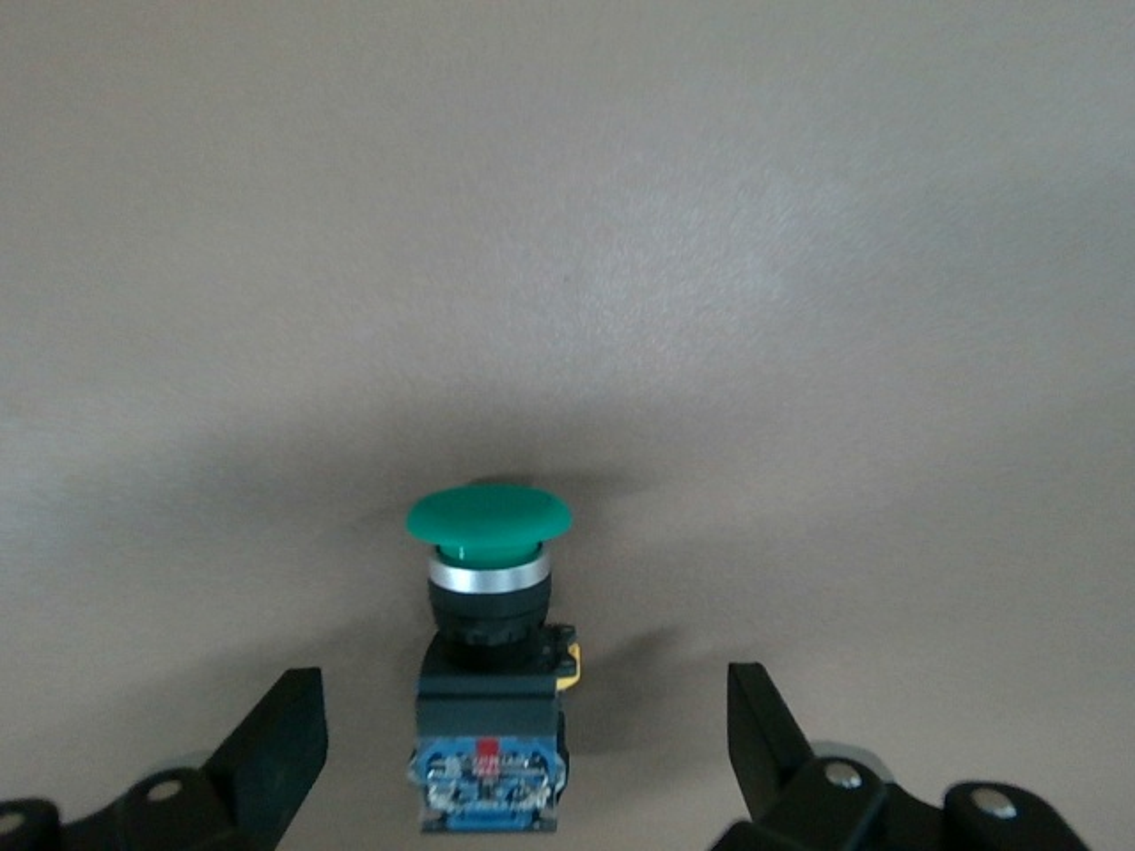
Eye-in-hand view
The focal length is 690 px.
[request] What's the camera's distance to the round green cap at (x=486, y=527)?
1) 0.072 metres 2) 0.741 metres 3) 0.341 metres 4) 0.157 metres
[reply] 4
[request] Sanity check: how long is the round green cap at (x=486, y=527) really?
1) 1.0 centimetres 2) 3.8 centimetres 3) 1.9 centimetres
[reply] 2
